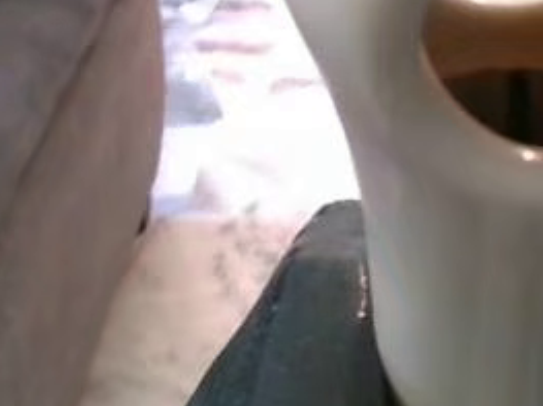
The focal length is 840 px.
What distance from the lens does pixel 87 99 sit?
0.97 metres

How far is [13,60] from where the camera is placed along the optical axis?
34.43 inches

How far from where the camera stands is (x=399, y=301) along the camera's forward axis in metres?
0.06

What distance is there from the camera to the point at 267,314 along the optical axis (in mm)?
75

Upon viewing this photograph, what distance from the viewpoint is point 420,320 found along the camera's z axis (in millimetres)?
59
